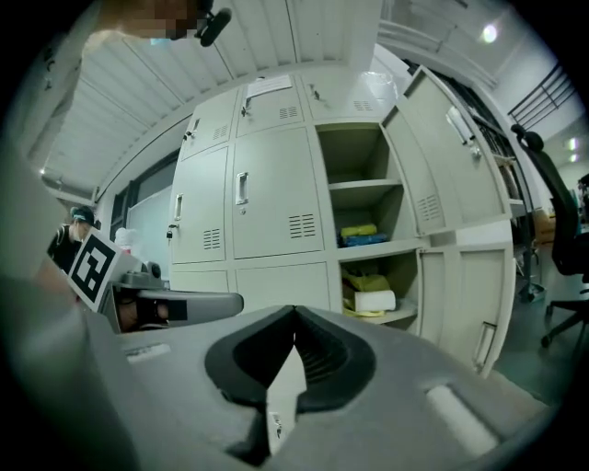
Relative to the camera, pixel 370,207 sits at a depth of 28.1 inches.
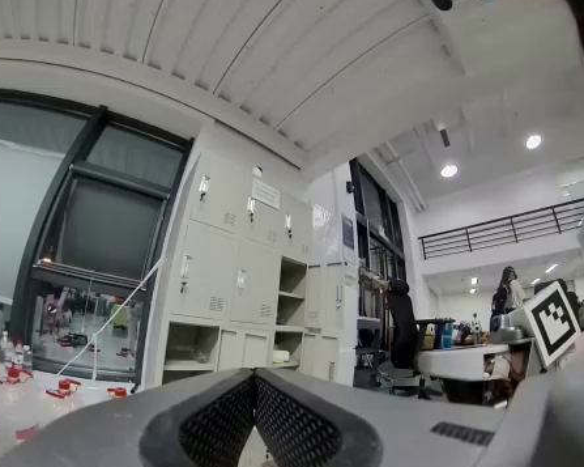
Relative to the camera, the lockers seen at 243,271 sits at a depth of 38.9 inches.
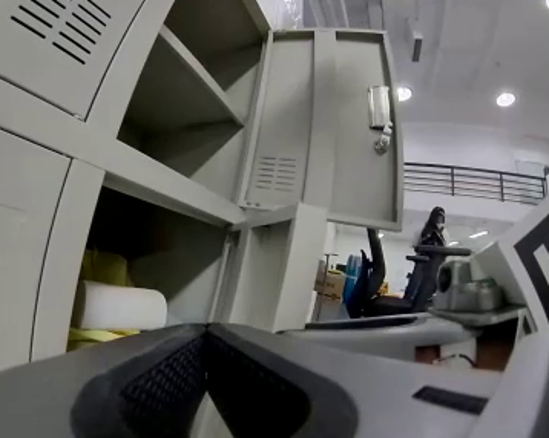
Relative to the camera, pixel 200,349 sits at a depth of 3.8 inches.
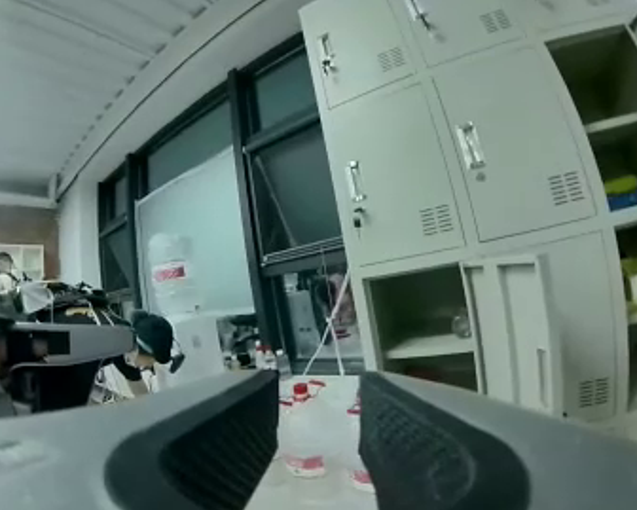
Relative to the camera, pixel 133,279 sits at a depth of 105.2 inches.
